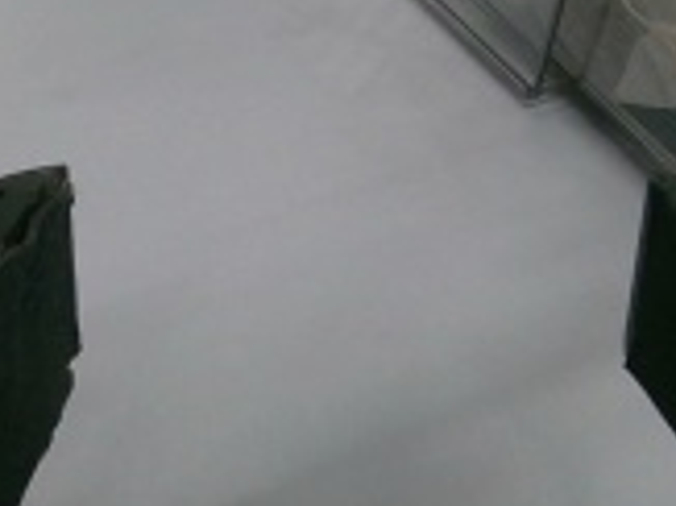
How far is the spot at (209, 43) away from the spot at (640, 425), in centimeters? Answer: Looks like 11 cm.
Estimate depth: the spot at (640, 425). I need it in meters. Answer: Roughly 0.14 m.
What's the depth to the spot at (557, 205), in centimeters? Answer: Approximately 17 cm.
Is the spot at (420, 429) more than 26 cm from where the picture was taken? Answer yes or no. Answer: no
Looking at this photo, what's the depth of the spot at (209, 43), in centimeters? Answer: The spot at (209, 43) sits about 19 cm away.
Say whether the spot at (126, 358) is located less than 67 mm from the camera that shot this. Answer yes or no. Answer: no
